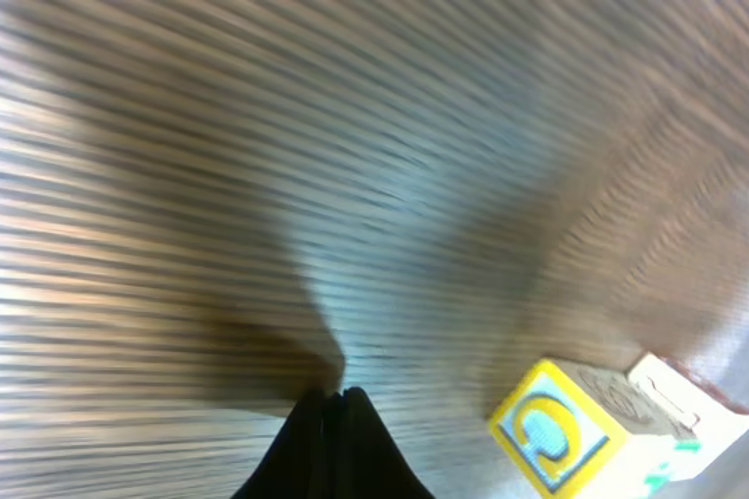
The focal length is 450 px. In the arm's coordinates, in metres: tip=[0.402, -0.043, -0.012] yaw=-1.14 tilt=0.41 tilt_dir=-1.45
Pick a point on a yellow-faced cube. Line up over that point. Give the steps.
Yellow-faced cube: at (588, 437)
Spot straight below the gripper: (328, 394)
Gap right in the picture ≈ 0.064 m
Gap up in the picture ≈ -0.023 m
Picture right, in the arm's axes = (cos(yaw), sin(yaw)) = (cos(-1.14), sin(-1.14)) = (0.418, -0.909)
Picture up, in the arm's axes = (-sin(yaw), cos(yaw)) = (0.909, 0.418)
Move = gap right × picture right + gap up × picture up = 0.064 × (0.418, -0.909) + (-0.023) × (0.909, 0.418) = (0.006, -0.068) m
Goal = tip + move = (0.402, -0.043) + (0.006, -0.068) = (0.408, -0.111) m
Distance to move = √(0.006² + (-0.068)²) = 0.068 m
Lined up before the move (within 0.02 m)? 0.068 ≥ 0.02, so no
